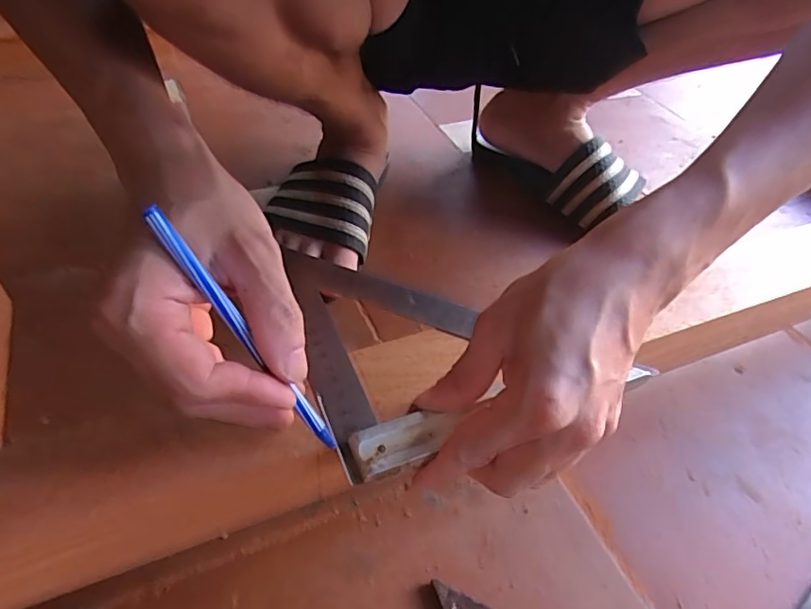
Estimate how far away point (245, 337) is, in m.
0.240
